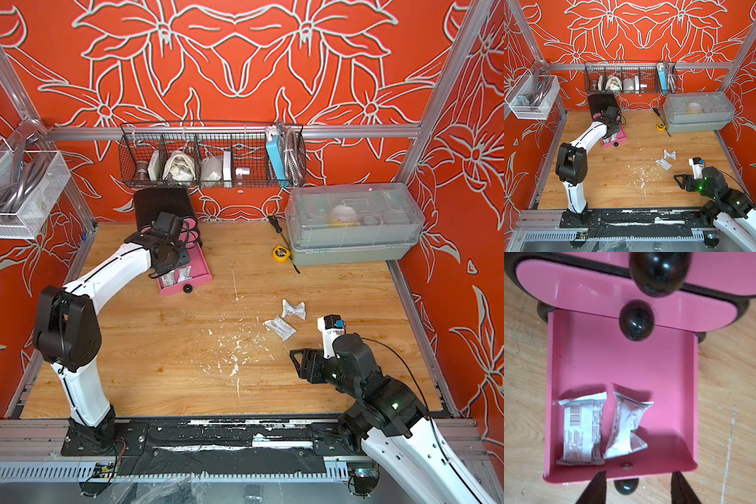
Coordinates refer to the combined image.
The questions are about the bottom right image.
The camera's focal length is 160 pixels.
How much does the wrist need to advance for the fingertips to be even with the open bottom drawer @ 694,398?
about 113 mm
